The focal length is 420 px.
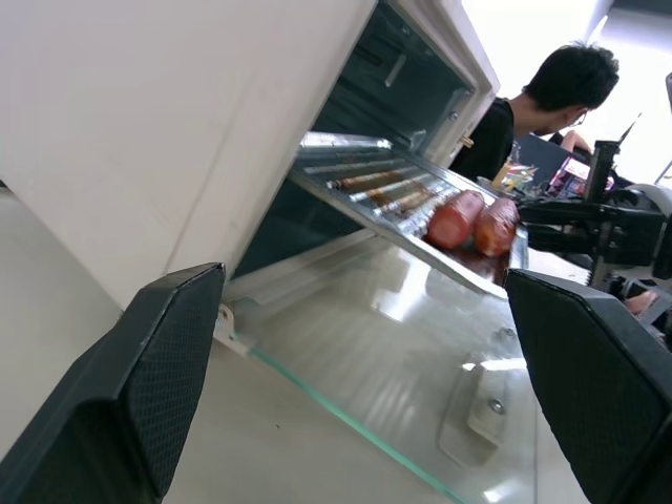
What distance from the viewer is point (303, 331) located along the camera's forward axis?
25.8 cm

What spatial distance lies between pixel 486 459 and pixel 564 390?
0.181 m

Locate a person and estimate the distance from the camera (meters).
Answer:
[545, 104], 0.958 meters

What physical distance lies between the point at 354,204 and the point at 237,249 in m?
0.056

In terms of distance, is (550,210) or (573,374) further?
(550,210)

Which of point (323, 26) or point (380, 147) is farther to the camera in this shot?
point (380, 147)

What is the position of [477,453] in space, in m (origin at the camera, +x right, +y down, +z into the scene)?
(0.079, 0.112, 0.229)

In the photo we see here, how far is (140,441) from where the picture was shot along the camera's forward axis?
6.1 cm

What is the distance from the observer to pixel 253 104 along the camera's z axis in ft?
0.480

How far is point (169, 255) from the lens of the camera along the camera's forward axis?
0.579 feet

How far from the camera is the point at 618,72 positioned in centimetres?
92.9

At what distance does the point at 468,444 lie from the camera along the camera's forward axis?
233 mm

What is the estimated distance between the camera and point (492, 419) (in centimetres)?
26.0

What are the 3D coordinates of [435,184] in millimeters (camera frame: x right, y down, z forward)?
(68, -48, 286)

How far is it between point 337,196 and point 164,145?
2.90 inches

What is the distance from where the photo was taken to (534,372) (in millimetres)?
87

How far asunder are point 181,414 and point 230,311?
131mm

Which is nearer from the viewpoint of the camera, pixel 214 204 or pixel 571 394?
pixel 571 394
